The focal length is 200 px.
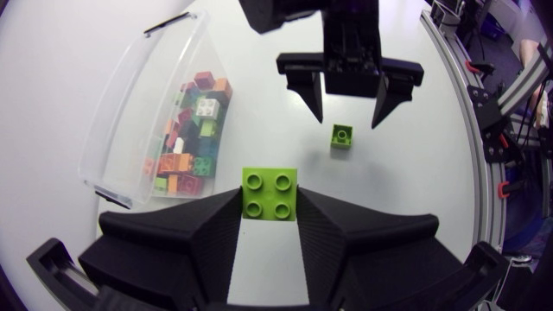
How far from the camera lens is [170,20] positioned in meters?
0.249

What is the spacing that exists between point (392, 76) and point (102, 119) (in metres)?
0.408

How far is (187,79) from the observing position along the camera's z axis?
226mm

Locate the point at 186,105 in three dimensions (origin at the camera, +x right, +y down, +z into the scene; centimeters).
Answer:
(-10.4, -4.4, 23.1)

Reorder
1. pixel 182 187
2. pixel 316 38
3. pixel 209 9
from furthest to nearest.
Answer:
pixel 209 9 > pixel 316 38 > pixel 182 187

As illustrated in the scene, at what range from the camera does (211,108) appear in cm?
30.4

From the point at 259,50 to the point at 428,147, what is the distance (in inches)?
15.76

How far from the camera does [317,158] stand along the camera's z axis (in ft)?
0.973

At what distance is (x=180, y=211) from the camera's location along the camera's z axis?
0.205 feet

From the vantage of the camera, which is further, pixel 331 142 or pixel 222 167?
pixel 222 167

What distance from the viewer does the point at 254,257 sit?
0.858 feet

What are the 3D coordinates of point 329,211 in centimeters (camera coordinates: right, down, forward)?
(2.2, 2.5, 6.5)

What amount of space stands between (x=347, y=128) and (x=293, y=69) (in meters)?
0.139

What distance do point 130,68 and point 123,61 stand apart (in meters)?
0.019

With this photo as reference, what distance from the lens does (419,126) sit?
26.9cm

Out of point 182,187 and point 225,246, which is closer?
point 225,246

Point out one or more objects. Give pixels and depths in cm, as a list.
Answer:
- container [121,113]: 27.0 cm
- small brick [341,136]: 29.0 cm

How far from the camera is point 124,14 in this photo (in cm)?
41.6
